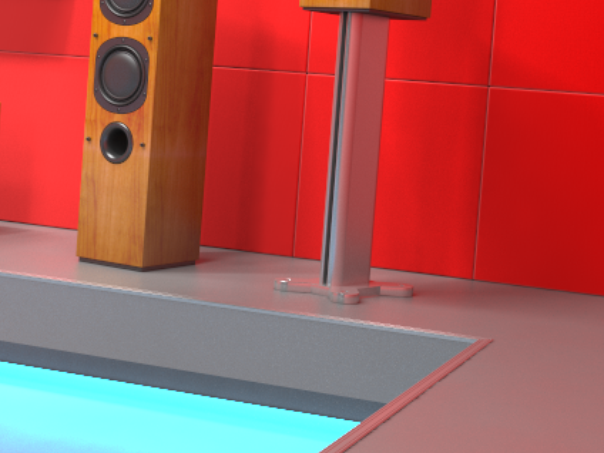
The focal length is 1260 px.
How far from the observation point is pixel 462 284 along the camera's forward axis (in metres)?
3.18

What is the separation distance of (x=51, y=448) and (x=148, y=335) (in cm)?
37

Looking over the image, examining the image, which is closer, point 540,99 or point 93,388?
point 93,388

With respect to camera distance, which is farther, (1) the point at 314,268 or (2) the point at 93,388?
(1) the point at 314,268

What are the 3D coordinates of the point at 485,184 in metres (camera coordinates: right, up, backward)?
(0.47, 0.11, -3.23)

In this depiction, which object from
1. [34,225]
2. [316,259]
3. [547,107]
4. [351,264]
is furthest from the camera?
[34,225]

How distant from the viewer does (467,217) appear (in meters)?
3.25

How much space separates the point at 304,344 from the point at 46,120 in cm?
143

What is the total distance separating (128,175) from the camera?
2993 mm

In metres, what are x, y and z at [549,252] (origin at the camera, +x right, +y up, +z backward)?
(0.62, -0.07, -3.18)

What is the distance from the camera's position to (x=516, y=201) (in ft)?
10.5

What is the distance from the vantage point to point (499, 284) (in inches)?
127

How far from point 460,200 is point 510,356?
978 mm

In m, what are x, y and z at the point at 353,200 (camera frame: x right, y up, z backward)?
(0.12, 0.06, -2.86)

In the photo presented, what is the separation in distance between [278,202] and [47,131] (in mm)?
749

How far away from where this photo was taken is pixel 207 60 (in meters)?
3.11

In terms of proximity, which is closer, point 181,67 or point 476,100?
point 181,67

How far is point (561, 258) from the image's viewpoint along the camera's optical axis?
317 centimetres

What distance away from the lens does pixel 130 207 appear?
2995mm

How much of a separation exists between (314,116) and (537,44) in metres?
0.63

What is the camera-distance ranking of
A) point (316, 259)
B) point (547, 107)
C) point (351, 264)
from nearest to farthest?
point (351, 264)
point (547, 107)
point (316, 259)

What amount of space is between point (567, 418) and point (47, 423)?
114 centimetres

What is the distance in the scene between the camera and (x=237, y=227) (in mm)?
3489
